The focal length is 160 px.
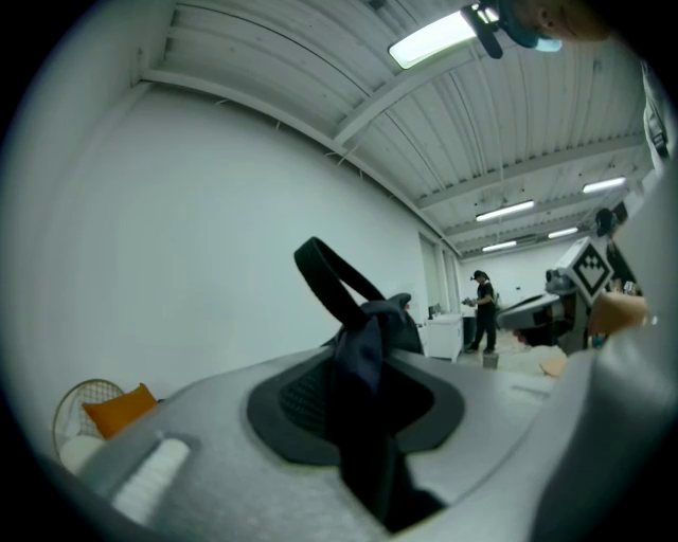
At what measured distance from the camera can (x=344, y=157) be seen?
1734 mm

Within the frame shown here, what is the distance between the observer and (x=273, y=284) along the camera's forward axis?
3.965 feet

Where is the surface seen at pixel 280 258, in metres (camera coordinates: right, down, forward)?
(-0.512, -0.099, 1.271)

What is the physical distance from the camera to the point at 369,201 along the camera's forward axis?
7.302 feet

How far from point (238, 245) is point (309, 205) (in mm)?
794

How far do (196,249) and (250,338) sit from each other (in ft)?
2.410

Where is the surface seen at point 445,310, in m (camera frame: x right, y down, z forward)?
(2.881, 1.119, 3.942)

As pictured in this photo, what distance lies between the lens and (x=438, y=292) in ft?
13.577

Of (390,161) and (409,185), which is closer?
(390,161)

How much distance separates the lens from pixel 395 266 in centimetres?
243.8

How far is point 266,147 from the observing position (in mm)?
1259

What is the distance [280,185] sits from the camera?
4.374 ft

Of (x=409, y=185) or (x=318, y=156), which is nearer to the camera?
(x=318, y=156)

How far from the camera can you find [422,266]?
3181 mm

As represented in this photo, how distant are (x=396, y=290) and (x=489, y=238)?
4.672 m

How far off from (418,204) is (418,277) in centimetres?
148.3

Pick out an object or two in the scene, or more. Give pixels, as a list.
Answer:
- dark cloth (371, 425)

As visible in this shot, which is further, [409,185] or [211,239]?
[409,185]
